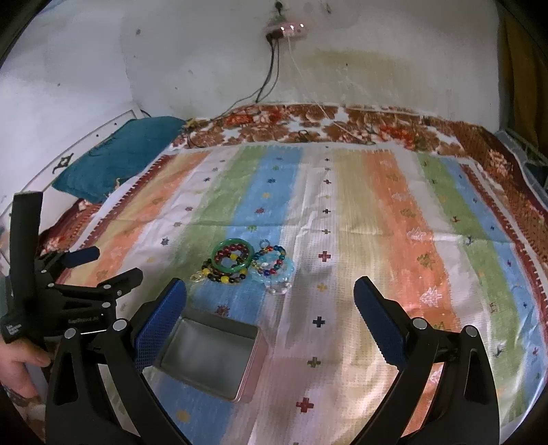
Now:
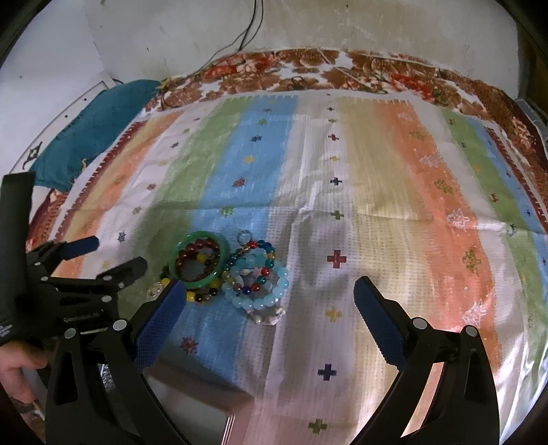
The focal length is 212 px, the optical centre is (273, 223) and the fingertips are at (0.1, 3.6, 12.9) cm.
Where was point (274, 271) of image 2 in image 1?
[284, 262]
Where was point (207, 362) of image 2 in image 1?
[236, 320]
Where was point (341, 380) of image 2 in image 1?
[328, 326]
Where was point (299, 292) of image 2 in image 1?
[300, 275]
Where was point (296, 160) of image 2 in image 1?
[299, 197]
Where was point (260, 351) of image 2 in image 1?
[274, 310]
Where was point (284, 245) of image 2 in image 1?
[291, 248]
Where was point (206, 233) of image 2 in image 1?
[238, 240]
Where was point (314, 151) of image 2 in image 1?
[312, 191]
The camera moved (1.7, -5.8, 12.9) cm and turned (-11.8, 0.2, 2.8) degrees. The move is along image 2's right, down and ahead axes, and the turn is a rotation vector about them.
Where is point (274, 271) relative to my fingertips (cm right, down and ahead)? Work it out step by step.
In image 1: (284, 262)
Lens distortion: small
Without the rotation = (284, 262) rotated by (11.8, -0.2, -2.8) degrees = (284, 217)
Shift in y = 217 - 271 = -54 px
Pixels from centre = 217 - 223 = -6 px
Depth = (focal length · move down - pixels from centre · move ahead) / shift = (212 · (-5.8) - (-6) · 12.9) / (-54) = (-1229.6 - (-77.4)) / (-54) = -1152.2 / (-54) = 21.3 cm
Right of the camera = (x - centre x) · depth / focal length = (274 - 273) · 21.3 / 212 = 0.1 cm
Down from the camera = (y - centre y) · depth / focal length = (271 - 223) · 21.3 / 212 = 4.8 cm
From the fingertips = (right, down, depth) - fingertips = (0.1, 4.8, 21.3) - (0.1, 3.6, 12.9) = (0.0, 1.2, 8.4) cm
Between the fingers? no
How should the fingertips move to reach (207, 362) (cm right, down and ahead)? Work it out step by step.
In image 1: (236, 320)
Lens distortion: too large to triangulate
Depth ≈ 17.2 cm
Right of the camera ≈ -6.7 cm
Down from the camera ≈ 14.1 cm
From the fingertips = (right, down, depth) - fingertips = (-6.7, 14.1, 17.2) - (0.1, 3.6, 12.9) = (-6.8, 10.5, 4.3) cm
Between the fingers? no
